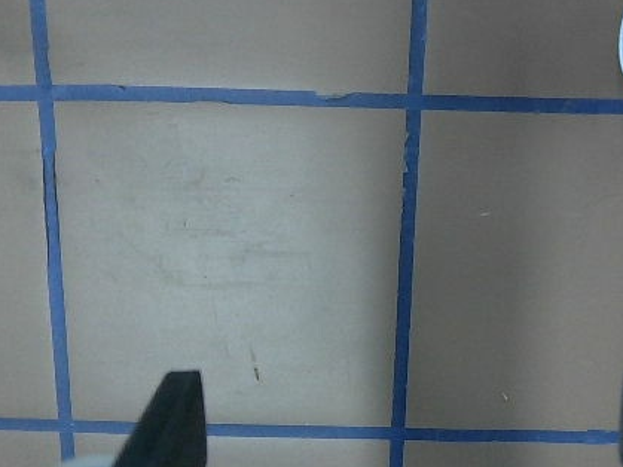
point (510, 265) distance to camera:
470 mm
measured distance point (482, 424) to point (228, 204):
241 mm
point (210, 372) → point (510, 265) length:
224 mm
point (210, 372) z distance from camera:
503 mm
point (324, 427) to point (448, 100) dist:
248 mm
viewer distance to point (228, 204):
472 mm
